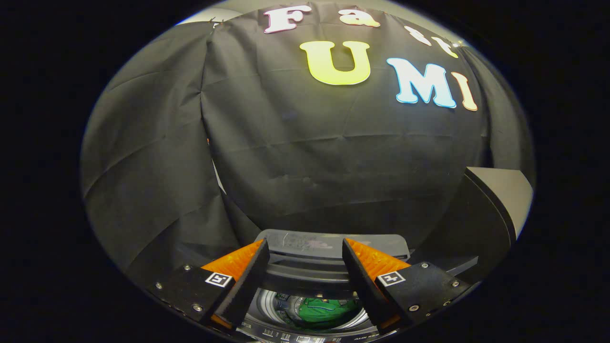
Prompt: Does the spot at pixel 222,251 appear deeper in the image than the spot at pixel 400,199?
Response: no

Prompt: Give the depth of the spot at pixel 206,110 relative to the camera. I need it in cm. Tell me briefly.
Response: Roughly 48.9 cm from the viewpoint.

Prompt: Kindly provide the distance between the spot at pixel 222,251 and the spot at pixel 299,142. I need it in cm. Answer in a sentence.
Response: I get 68.2 cm.

